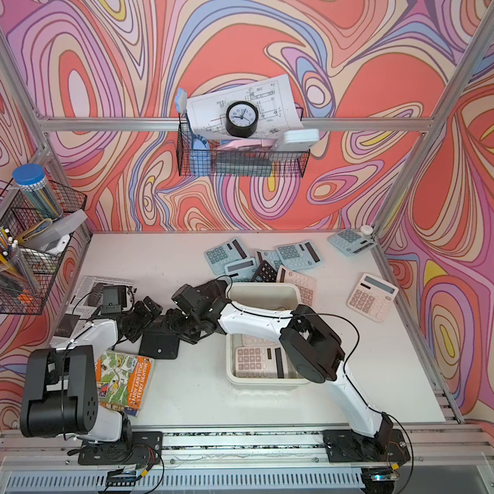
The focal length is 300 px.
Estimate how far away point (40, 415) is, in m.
0.435
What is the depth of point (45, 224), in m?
0.767
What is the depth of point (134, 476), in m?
0.720
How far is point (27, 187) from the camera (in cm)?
71.0
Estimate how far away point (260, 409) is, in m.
0.821
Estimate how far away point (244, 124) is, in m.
0.798
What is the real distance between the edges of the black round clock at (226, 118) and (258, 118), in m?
0.086
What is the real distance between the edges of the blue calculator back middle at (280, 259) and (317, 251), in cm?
14.6
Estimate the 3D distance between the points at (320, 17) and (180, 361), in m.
0.985
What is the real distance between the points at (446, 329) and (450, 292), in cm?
11.3
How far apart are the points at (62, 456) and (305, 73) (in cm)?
118.3
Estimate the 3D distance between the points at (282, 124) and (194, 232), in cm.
57.5
